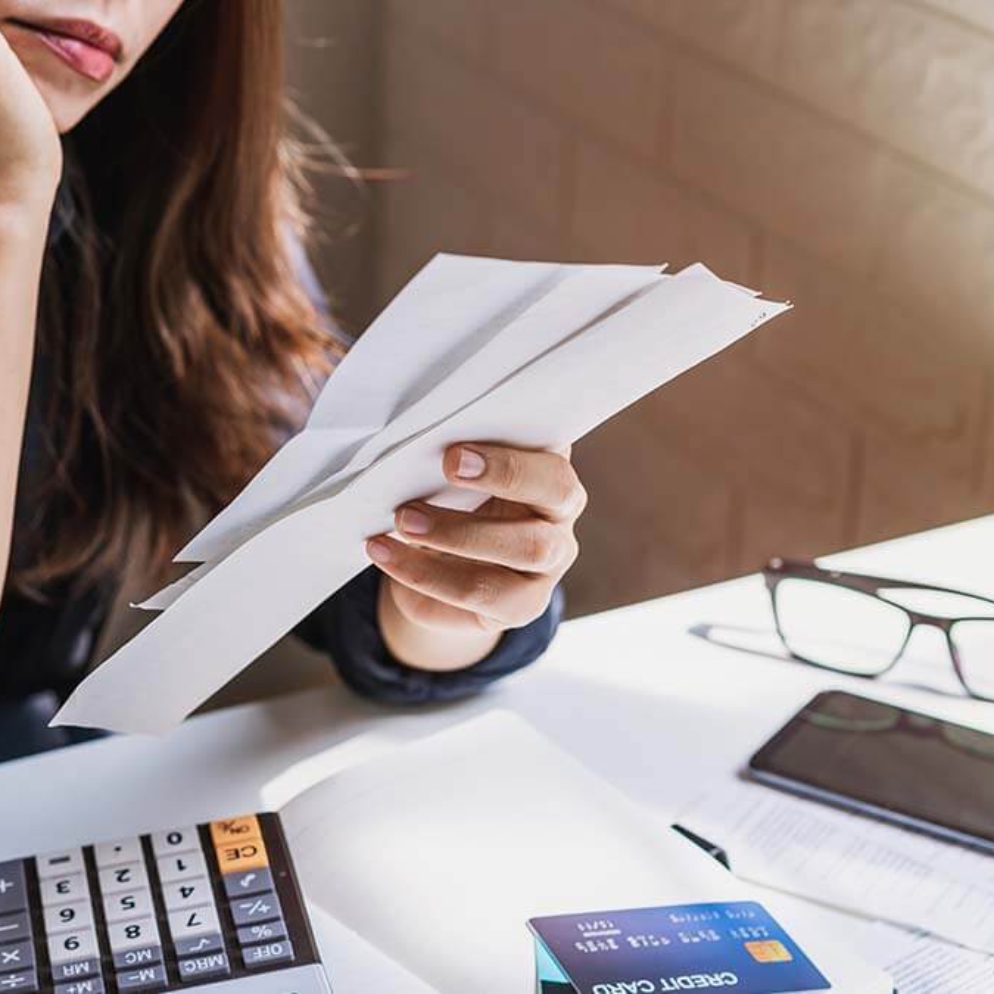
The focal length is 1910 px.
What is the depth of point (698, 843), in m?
0.844
